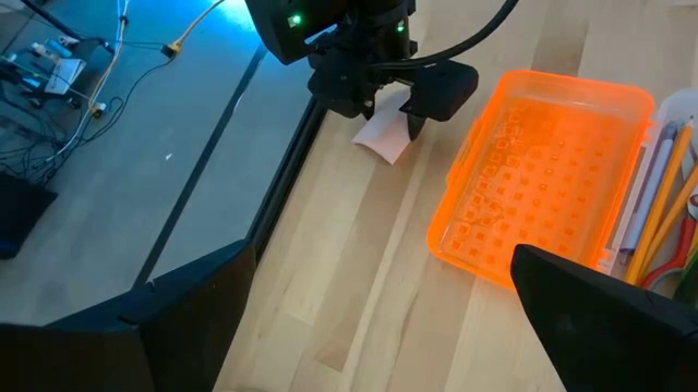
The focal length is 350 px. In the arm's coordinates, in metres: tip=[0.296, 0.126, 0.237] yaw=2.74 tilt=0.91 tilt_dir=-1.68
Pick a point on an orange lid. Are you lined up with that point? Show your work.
Orange lid: at (541, 172)
Where the gripper would land, going straight down: (460, 347)
Gap right in the image ≈ 0.101 m
Gap up in the image ≈ 0.155 m
Image right, in the arm's axes = (cos(yaw), sin(yaw)) = (cos(2.74), sin(2.74)) = (-0.920, 0.391)
Image up, in the arm's axes = (-sin(yaw), cos(yaw)) = (-0.391, -0.920)
Move = gap right * image right + gap up * image up = 0.101 * (-0.920, 0.391) + 0.155 * (-0.391, -0.920) = (-0.154, -0.103) m
Target = tip + move = (0.296, 0.126) + (-0.154, -0.103) = (0.142, 0.023) m
Length of the move = sqrt((-0.154)^2 + (-0.103)^2) = 0.185 m
Lined up (within 0.02 m)? 0.185 >= 0.02, so no
